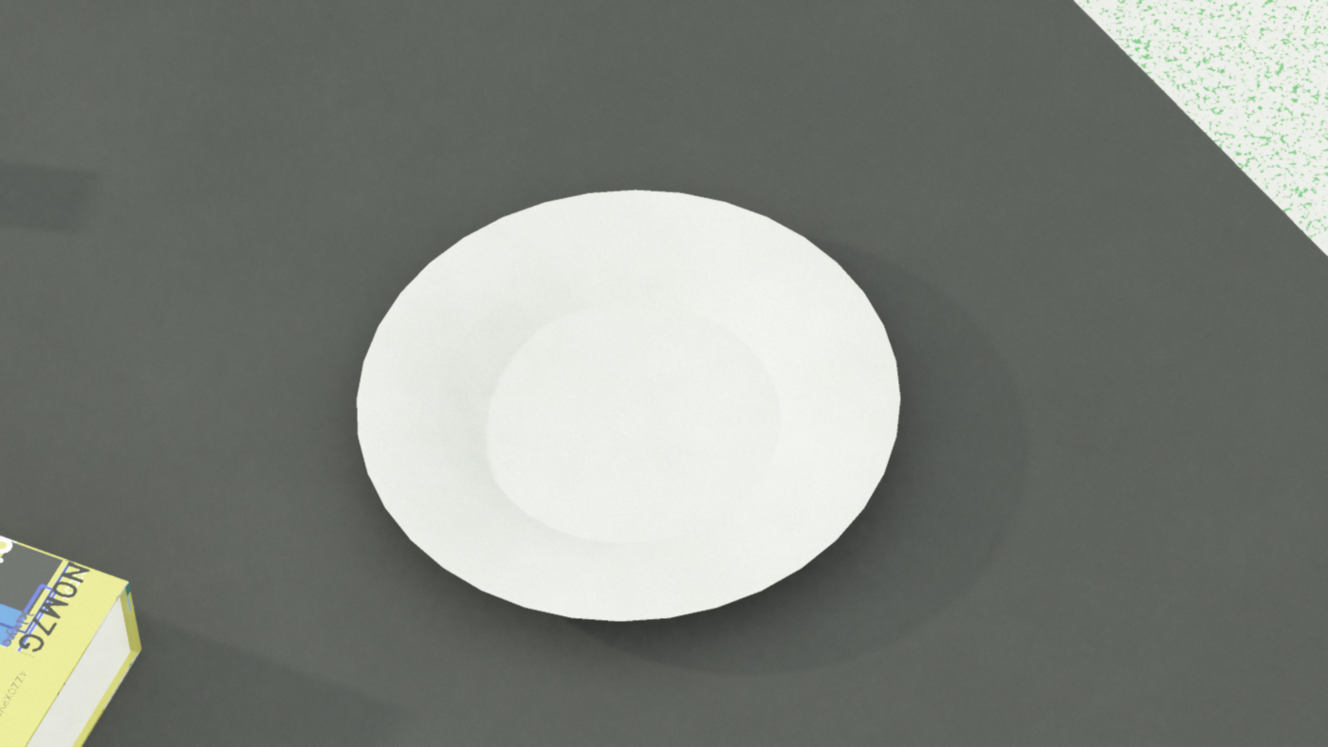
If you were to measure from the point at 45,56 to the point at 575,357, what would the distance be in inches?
7.89

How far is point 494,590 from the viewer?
1.422 meters

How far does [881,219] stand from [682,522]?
124mm

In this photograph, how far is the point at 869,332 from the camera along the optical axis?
4.832 ft

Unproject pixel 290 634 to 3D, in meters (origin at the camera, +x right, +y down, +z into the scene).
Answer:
(-0.102, 0.071, 1.432)

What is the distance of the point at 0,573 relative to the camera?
140.8 cm

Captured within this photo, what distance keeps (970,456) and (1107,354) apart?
53 millimetres

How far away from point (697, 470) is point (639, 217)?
3.40 inches

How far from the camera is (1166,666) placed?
141.7cm

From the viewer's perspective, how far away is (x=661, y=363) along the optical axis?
4.858 feet

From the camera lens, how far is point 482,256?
149.5 centimetres

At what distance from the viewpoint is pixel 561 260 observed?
1.496 metres

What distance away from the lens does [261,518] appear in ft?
4.780

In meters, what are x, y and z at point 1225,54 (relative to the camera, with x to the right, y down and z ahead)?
(0.289, -0.165, 2.709)

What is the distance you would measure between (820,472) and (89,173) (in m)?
0.245

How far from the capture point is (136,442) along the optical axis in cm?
147.5

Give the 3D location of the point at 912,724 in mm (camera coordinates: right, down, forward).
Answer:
(66, 94, 1408)

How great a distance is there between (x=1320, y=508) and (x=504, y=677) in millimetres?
230
